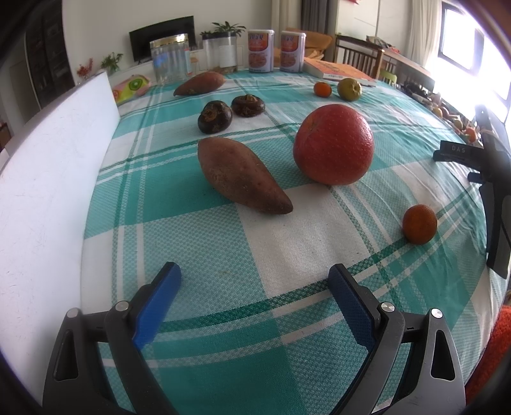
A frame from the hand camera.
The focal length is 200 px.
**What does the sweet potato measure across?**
3.6 centimeters.

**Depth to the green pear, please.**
28.0 centimeters.

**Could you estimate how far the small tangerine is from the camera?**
11.0 centimeters.

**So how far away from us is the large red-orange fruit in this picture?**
12.2 centimeters.

